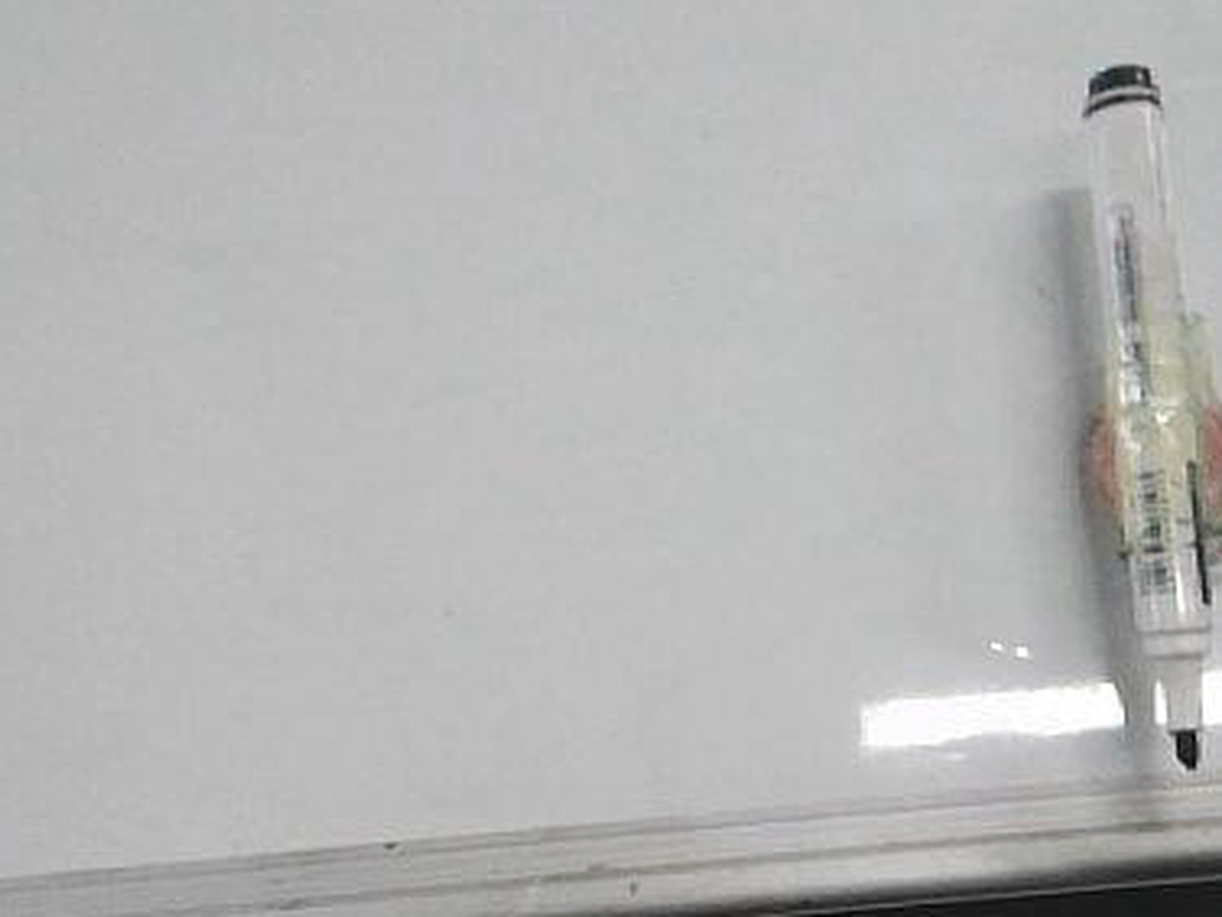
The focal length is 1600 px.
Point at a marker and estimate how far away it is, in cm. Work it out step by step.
Pixel: (1148, 382)
Edges: (1122, 65), (1185, 765)
Size in pixels = √((1185 - 1122)² + (765 - 65)²) = 703 px
Real size ≈ 13.7 cm
Distance from the camera = focal length · real size / size in pixels = 1600 · 13.7 / 703 = 31.2 cm
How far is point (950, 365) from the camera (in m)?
0.333
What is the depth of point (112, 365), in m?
0.327
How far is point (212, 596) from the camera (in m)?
0.321
